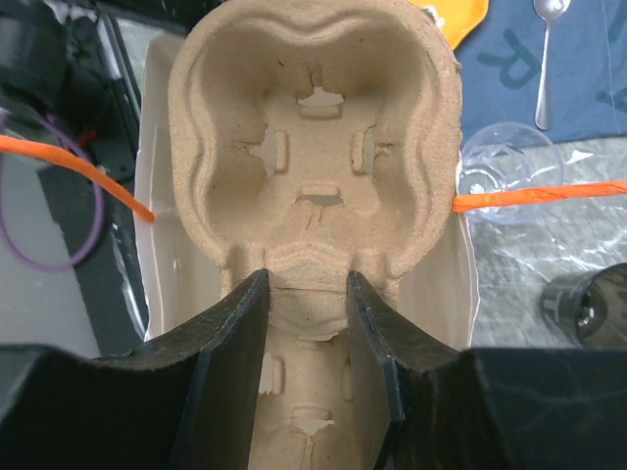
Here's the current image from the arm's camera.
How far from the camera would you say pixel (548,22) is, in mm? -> 398 millimetres
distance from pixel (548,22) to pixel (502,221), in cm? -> 21.5 centimetres
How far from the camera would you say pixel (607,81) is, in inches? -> 15.4 inches
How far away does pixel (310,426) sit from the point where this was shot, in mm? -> 171 millimetres
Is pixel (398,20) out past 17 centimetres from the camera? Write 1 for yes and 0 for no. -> 0
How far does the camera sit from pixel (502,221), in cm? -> 39.3 centimetres
